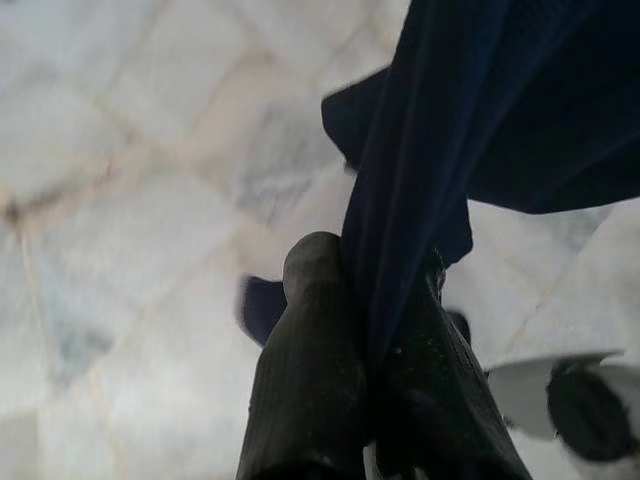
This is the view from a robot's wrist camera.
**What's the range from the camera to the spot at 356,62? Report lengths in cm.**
68.8 centimetres

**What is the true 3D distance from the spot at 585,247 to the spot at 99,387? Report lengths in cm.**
88.1 centimetres

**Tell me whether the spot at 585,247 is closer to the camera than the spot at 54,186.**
No

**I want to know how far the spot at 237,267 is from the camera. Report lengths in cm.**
65.8 centimetres

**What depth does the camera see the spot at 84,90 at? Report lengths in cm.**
63.1 centimetres

